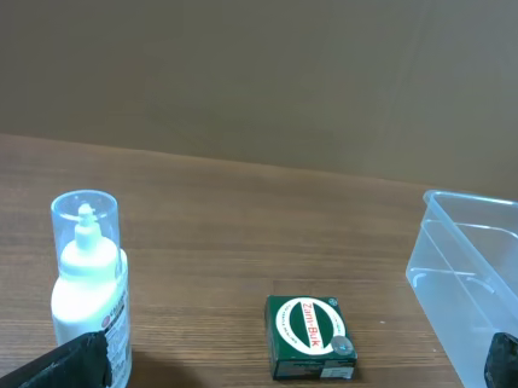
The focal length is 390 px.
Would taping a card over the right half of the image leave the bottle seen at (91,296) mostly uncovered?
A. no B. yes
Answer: B.
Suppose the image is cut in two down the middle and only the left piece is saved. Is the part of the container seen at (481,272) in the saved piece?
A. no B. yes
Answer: A.
